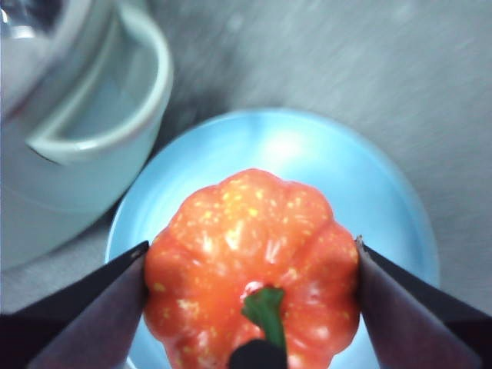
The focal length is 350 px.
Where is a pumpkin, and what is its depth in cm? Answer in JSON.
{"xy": [253, 265], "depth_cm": 10.2}
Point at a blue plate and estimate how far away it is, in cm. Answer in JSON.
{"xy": [323, 161], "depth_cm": 25.2}
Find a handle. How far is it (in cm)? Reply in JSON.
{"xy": [101, 108], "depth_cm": 15.3}
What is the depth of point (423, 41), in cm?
28.9
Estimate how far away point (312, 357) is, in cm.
10.4
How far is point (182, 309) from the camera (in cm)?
10.2
